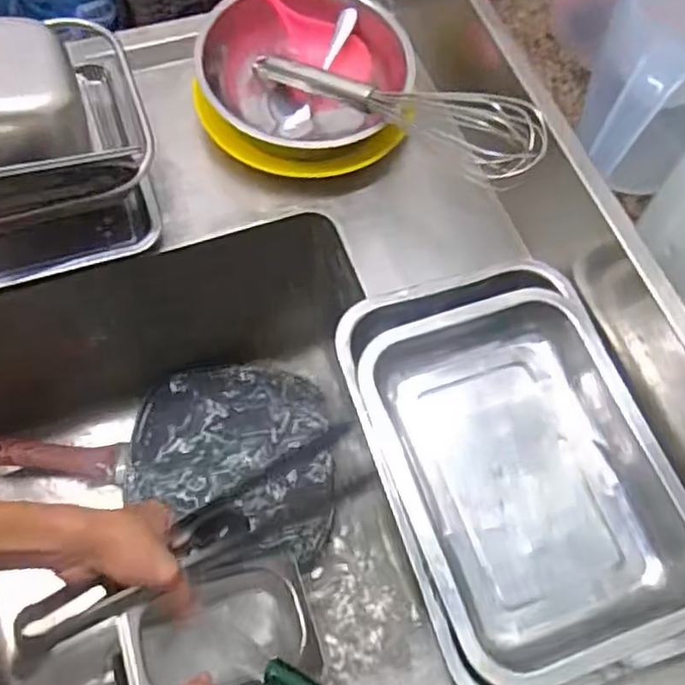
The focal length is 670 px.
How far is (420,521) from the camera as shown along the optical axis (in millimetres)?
504

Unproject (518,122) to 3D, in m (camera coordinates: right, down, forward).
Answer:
(0.143, -0.179, 0.541)

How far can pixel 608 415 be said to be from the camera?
0.552m

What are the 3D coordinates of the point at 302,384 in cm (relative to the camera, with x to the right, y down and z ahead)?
(-5.0, 5.2, 83.5)

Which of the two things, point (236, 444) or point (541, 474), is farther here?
point (236, 444)

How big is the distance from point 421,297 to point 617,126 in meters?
0.199

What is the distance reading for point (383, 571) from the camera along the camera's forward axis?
0.796m

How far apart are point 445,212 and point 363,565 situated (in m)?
0.422

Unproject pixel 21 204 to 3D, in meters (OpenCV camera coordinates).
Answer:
(-0.269, -0.116, 0.556)

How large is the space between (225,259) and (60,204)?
8.72 inches

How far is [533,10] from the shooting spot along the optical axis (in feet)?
2.398

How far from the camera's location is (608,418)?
0.551 m

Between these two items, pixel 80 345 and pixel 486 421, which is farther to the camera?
pixel 80 345

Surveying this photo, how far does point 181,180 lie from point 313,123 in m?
0.145

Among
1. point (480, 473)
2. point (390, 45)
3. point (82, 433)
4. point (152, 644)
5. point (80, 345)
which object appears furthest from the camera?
point (82, 433)

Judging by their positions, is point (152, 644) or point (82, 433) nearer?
point (152, 644)

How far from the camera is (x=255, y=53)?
0.704 meters

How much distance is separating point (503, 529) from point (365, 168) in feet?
1.134

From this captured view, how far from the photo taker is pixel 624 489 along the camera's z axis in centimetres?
53.2

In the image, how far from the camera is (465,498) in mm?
530

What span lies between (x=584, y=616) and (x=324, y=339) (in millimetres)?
490

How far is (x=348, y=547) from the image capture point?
0.803 m

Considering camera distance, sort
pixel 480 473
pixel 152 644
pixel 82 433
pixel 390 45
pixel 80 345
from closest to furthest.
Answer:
pixel 480 473
pixel 152 644
pixel 390 45
pixel 80 345
pixel 82 433
